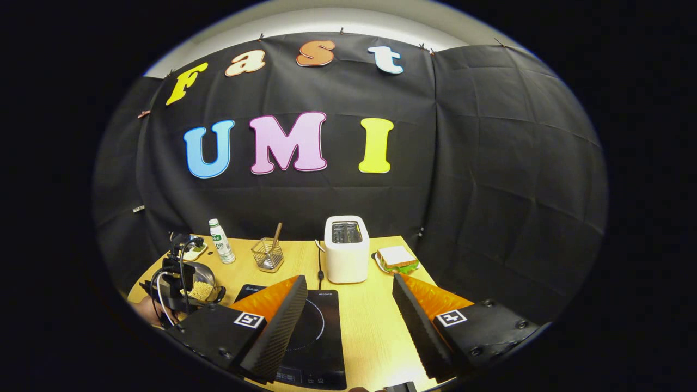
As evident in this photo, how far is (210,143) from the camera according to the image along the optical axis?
2.128 feet

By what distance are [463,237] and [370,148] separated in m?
0.708

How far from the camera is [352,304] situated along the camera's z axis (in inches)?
15.48

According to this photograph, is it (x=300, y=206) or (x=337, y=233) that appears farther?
(x=300, y=206)

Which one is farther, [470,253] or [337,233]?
[470,253]

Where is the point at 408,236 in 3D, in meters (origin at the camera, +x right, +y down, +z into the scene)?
(0.362, 0.252, 1.014)

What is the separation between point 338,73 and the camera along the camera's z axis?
67.7 cm

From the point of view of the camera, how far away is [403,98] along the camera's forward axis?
77.3 cm

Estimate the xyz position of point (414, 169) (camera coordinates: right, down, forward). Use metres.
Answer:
(0.357, -0.192, 0.896)

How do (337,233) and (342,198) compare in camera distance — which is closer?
(337,233)

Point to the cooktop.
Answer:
(313,337)

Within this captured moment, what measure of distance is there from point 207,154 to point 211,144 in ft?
0.215

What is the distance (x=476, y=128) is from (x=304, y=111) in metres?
0.857

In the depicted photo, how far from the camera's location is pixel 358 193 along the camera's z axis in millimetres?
876

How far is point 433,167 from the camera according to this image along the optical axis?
36.23 inches

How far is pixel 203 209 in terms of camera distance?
2.389 feet

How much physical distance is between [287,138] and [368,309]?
0.824m

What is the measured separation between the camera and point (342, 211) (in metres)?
0.888
